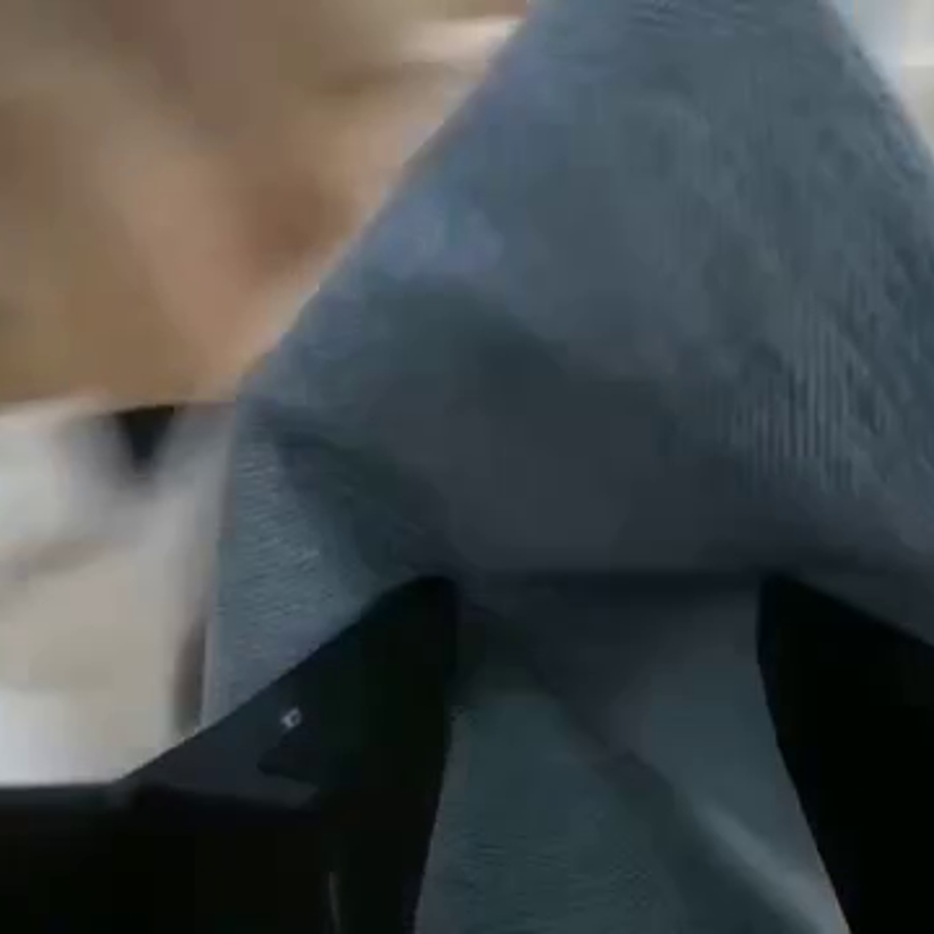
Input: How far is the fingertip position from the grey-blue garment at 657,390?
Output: Around 3.2 cm, I'd say.
